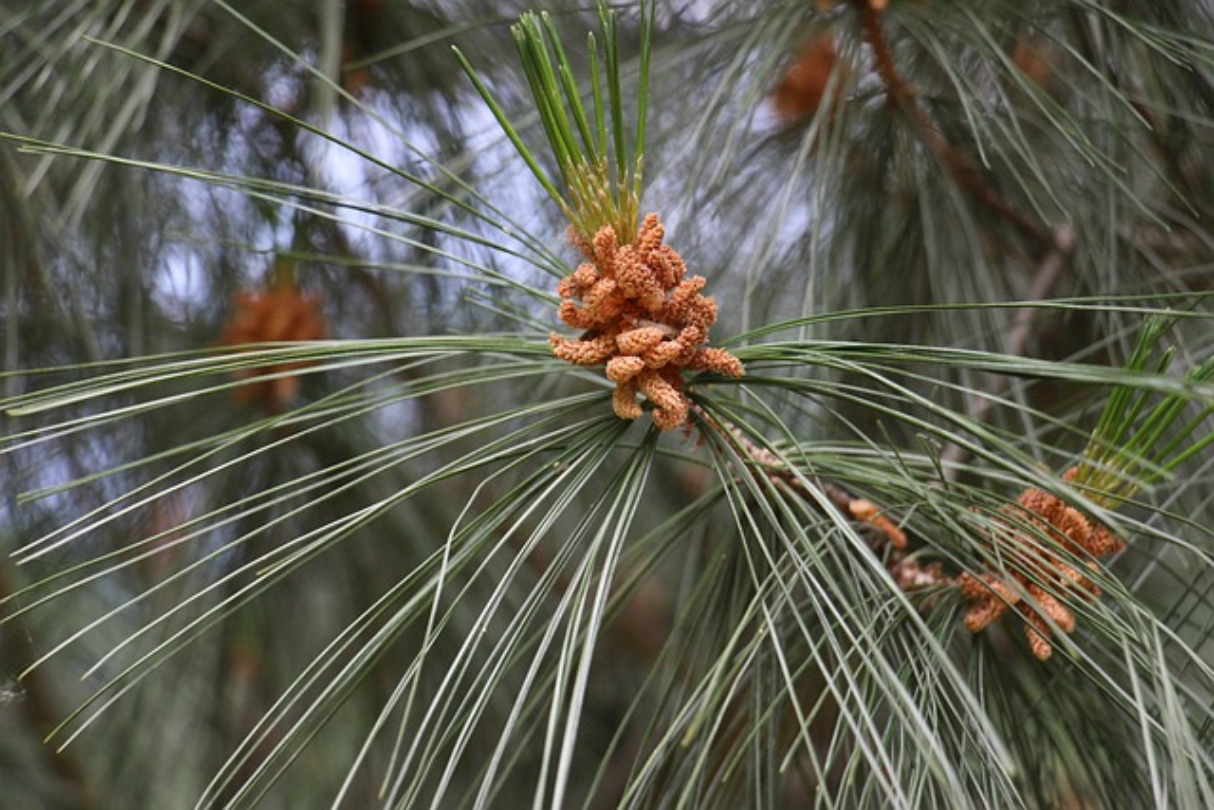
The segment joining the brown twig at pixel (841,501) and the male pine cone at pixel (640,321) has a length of 14.3 centimeters.
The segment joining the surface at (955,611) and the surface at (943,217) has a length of 24.5 centimeters.
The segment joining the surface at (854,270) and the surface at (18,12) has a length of 34.8 centimeters.
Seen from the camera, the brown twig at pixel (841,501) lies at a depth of 63.6 centimeters.
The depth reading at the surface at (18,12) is 74.7 centimeters.
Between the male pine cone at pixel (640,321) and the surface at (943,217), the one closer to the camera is the male pine cone at pixel (640,321).
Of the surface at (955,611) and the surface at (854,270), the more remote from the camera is the surface at (854,270).
